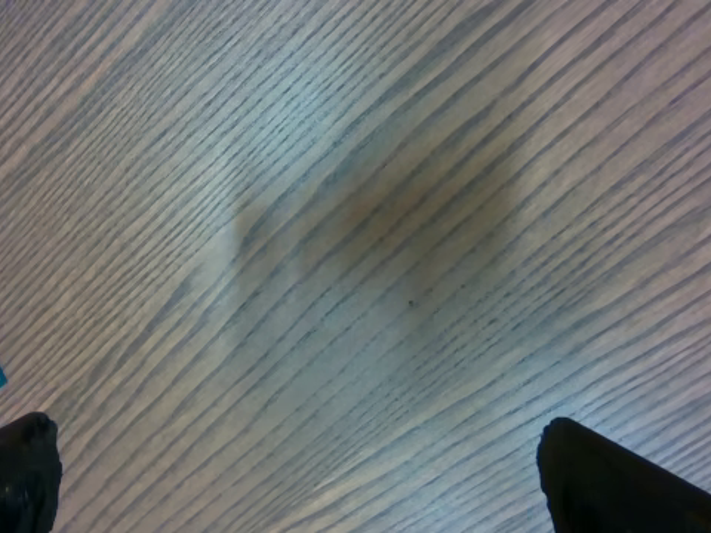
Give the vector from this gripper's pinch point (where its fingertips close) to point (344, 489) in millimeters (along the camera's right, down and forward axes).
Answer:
(3, 77, 145)

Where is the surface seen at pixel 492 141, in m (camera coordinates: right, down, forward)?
(0.055, -0.051, 0.202)

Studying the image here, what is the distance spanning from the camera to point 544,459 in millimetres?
99

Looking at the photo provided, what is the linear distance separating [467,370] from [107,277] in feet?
0.570

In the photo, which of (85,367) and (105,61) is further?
(85,367)

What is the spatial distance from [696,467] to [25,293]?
12.81 inches

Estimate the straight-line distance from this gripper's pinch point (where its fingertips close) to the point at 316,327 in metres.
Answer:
0.127

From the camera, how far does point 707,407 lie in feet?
0.738

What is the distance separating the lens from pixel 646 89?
0.197 metres

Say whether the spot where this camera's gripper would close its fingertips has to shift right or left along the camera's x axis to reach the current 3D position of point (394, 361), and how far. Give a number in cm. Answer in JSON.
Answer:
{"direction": "right", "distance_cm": 2.7}

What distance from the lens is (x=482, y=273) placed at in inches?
8.43

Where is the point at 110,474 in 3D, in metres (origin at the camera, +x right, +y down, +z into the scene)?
(-0.130, 0.110, 0.242)

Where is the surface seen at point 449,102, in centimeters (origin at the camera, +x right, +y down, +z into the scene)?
(3.8, -6.7, 19.9)

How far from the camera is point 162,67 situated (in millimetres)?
198

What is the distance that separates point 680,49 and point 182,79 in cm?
19.7

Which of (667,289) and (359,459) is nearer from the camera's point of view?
(667,289)

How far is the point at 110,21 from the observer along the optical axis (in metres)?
0.194

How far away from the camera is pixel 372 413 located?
23.0cm

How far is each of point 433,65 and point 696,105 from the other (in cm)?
10.2

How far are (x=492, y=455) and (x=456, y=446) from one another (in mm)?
17

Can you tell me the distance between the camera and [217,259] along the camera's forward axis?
8.49 inches

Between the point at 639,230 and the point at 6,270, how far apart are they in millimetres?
288

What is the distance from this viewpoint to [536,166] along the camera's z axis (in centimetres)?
20.4

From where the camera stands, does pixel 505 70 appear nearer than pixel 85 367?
Yes

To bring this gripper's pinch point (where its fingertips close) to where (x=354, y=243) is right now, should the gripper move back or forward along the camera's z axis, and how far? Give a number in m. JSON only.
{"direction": "forward", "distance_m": 0.118}
